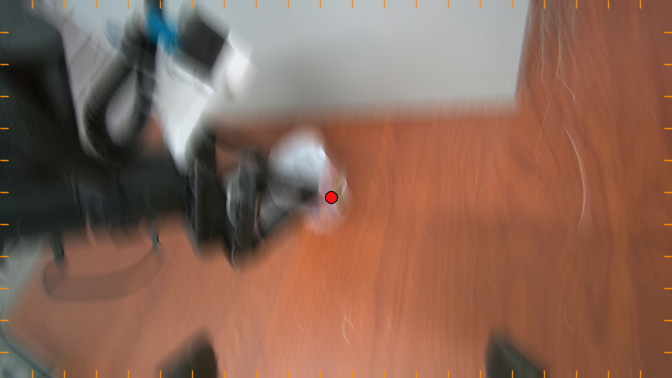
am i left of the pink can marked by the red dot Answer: no
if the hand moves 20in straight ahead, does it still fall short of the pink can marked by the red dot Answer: no
